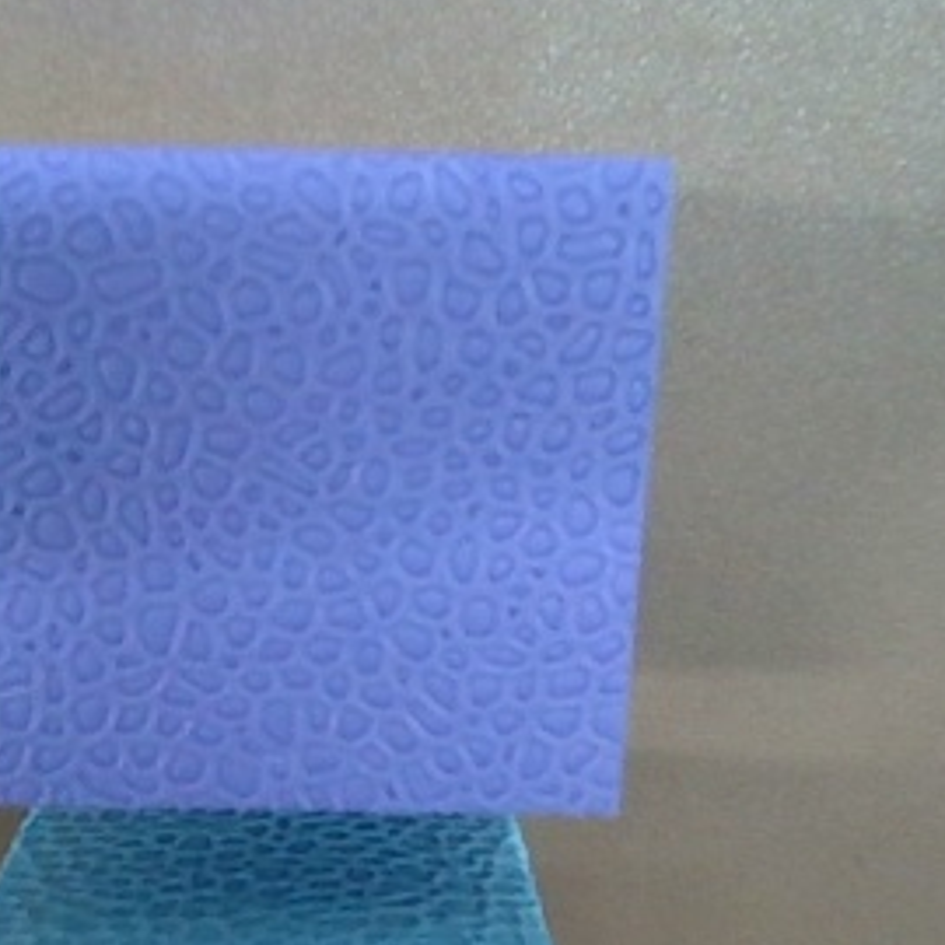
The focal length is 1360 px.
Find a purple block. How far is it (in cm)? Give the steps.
Location: (313, 404)
Edge pixels: (305, 807), (313, 156)
Apparent size = sqrt((313 - 305)^2 + (807 - 156)^2) = 651 px
True size ≈ 5.6 cm
Depth = focal length * true size / apparent size = 1360 * 5.6 / 651 = 11.7 cm
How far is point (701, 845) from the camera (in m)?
0.197
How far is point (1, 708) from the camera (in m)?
0.122
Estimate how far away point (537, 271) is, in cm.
11.0
